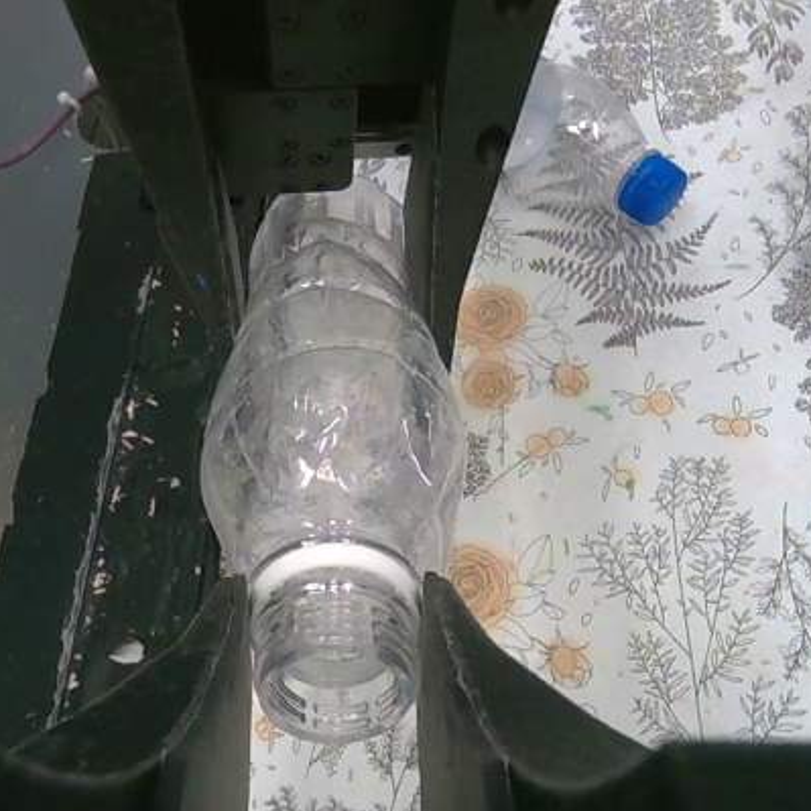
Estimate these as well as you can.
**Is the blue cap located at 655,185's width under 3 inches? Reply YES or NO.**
YES

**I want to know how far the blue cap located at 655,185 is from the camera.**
In camera coordinates, the blue cap located at 655,185 has a depth of 0.376 meters.

